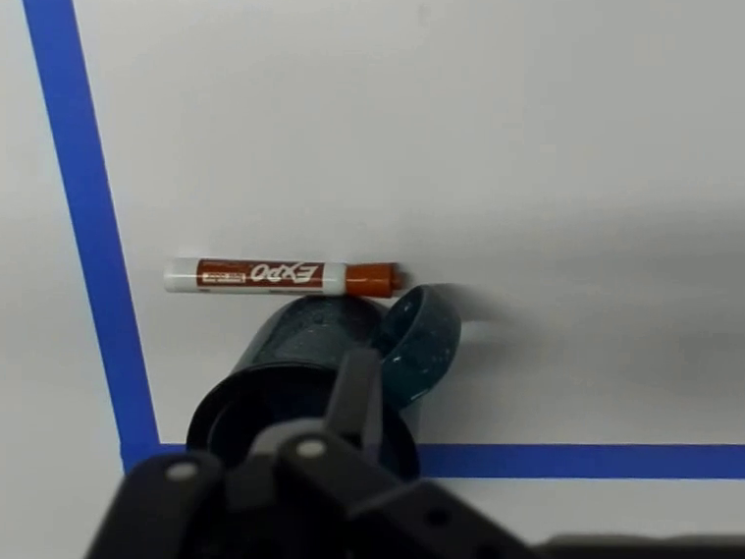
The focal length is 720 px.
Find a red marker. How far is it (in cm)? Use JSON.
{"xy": [191, 275], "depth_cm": 37.7}
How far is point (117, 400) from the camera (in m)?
0.415
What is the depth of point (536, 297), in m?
0.379
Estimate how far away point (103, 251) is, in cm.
38.0
